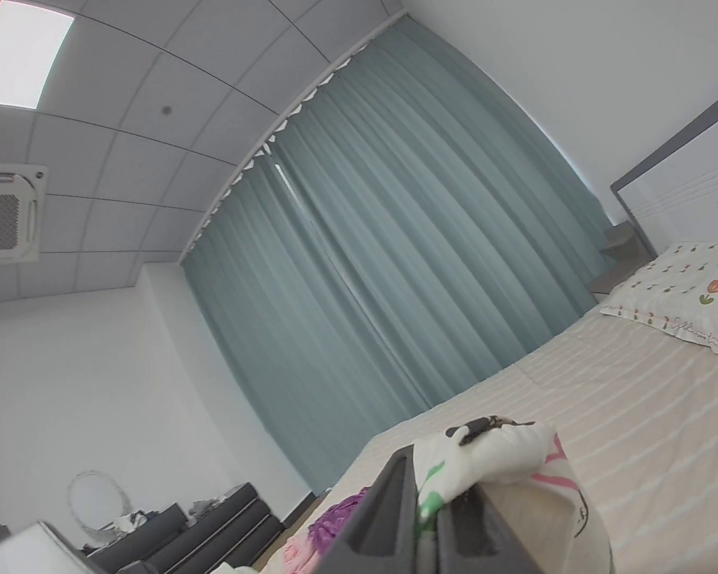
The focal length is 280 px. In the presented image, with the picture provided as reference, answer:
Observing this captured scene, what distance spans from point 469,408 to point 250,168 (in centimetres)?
259.1

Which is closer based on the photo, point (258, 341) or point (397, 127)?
point (397, 127)

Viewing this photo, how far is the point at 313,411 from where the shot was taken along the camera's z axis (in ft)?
7.428

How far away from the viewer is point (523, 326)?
146.1cm

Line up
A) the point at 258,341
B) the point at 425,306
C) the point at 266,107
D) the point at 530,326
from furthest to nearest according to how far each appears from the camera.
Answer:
the point at 258,341, the point at 266,107, the point at 425,306, the point at 530,326

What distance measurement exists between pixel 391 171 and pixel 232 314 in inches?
76.83

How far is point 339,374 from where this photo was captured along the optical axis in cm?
209.4

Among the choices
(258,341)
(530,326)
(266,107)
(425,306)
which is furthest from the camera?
(258,341)

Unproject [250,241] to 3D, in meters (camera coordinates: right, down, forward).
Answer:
(-0.977, -0.406, 2.459)

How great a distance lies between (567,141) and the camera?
3.760ft

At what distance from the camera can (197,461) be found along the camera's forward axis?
2195 mm

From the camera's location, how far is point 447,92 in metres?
1.599

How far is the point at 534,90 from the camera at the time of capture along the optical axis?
1096mm

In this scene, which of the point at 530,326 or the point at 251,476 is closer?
the point at 530,326

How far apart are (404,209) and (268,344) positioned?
1633mm

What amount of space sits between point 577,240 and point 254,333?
8.648 feet

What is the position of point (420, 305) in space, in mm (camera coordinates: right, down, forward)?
(398, 117, 1766)

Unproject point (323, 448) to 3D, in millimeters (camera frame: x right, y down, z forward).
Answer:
(-367, 1418, 2267)

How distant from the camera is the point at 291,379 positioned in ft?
7.681

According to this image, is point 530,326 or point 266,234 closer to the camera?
point 530,326

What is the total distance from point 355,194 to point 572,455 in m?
1.895

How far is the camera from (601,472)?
1.012ft

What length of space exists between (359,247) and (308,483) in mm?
2344
